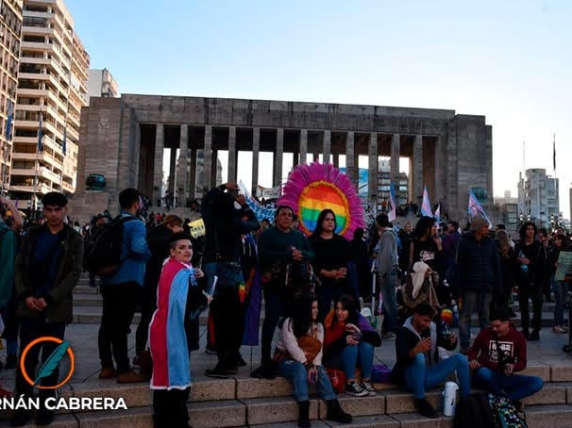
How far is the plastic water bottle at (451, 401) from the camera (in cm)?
469.1
